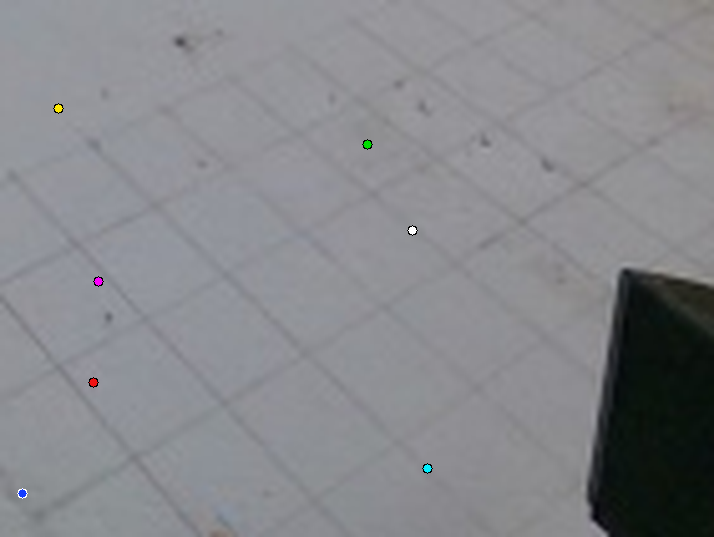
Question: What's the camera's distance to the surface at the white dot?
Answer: Measured from the camera, the surface at the white dot is 232 mm away.

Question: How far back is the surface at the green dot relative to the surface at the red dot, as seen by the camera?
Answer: Subtracting the depth of the surface at the red dot from that of the surface at the green dot gives 57 mm.

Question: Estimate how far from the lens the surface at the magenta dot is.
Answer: The z-distance from the camera to the surface at the magenta dot is 209 mm.

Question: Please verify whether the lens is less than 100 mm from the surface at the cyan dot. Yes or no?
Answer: no

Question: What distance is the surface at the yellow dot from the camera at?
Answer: Looking through the camera, the surface at the yellow dot is about 242 mm away.

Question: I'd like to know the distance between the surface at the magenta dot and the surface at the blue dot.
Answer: The distance from the surface at the magenta dot to the surface at the blue dot is 49 mm.

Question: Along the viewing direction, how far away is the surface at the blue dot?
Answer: Along the camera's viewing axis, the surface at the blue dot is 175 mm out.

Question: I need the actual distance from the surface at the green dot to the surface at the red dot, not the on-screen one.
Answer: The Euclidean distance from the surface at the green dot to the surface at the red dot measures 89 mm.

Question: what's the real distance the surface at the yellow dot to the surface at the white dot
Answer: Measured in 3D, the distance from the surface at the yellow dot to the surface at the white dot is 84 mm.

